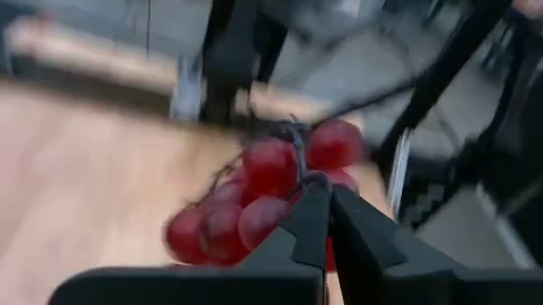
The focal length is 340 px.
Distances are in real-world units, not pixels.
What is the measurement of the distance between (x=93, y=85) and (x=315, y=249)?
639 mm

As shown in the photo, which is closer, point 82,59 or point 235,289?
point 235,289

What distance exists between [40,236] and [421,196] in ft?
2.40

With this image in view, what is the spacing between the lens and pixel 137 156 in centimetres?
54.5

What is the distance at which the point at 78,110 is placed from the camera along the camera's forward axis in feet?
1.87

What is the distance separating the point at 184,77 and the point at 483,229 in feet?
7.10

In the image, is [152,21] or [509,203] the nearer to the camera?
[509,203]

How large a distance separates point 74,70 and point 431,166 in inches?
29.90

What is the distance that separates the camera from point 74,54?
65.3cm

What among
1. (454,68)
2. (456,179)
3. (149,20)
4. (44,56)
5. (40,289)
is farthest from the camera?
(149,20)

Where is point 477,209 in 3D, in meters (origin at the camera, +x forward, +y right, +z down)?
(2.213, 1.394, 0.389)

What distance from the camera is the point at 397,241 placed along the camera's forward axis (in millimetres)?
67

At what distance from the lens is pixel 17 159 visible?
477 millimetres

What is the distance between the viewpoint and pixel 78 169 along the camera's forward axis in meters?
0.49

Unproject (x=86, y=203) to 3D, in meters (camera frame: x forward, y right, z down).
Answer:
(0.465, -0.241, 0.067)

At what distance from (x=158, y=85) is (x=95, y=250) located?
0.34 meters

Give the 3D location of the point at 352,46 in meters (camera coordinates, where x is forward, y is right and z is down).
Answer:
(3.523, 0.855, -1.119)

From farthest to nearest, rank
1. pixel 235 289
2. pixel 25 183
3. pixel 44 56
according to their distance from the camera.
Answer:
pixel 44 56
pixel 25 183
pixel 235 289

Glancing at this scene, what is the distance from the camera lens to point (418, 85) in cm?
59.2

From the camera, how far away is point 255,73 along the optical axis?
0.59m

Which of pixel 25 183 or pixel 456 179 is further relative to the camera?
pixel 456 179

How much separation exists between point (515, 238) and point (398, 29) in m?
3.09

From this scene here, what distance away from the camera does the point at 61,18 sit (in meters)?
2.21
